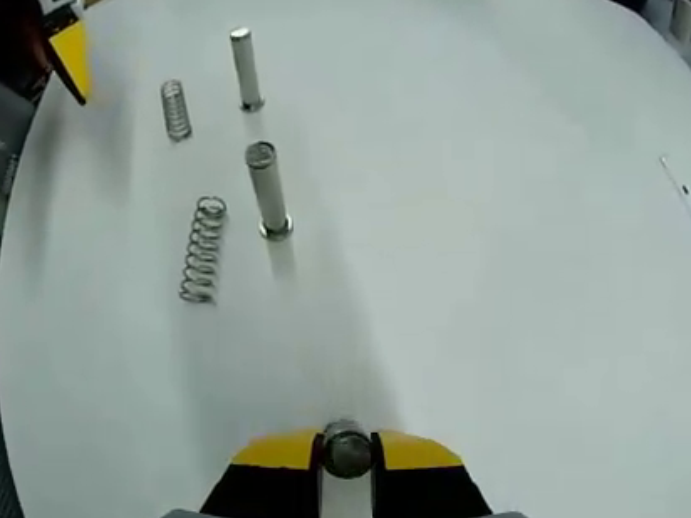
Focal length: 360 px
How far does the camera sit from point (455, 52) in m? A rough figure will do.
0.26
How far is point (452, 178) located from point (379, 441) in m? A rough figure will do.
0.15
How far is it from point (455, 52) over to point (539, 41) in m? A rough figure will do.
0.15
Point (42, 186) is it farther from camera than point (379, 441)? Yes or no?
Yes
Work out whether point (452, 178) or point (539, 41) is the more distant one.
point (539, 41)
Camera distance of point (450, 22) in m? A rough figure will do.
0.29
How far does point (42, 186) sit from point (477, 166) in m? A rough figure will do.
0.30
